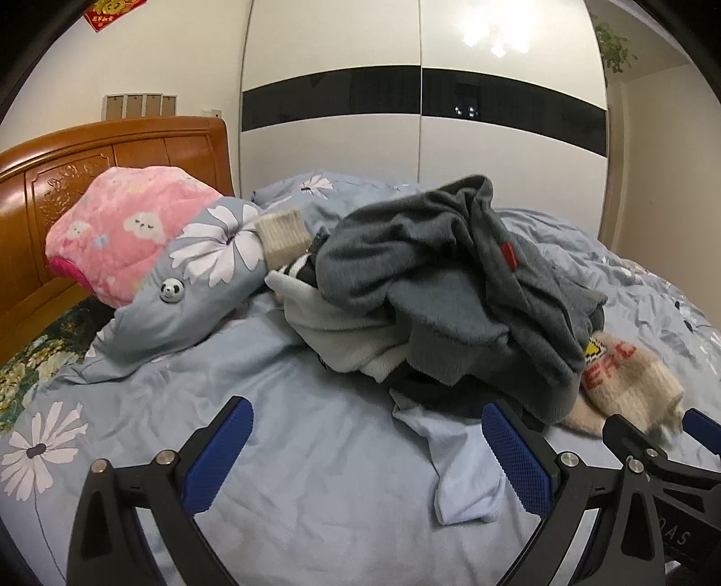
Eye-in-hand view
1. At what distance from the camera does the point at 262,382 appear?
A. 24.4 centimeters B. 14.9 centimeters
A
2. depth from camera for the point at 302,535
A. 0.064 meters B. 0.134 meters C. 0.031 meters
B
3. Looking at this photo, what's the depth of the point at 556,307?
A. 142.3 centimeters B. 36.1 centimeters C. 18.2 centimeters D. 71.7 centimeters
C
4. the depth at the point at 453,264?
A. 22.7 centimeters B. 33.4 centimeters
A
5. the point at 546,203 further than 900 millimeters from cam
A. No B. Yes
B
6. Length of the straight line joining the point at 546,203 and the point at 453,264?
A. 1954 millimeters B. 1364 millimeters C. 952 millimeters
B
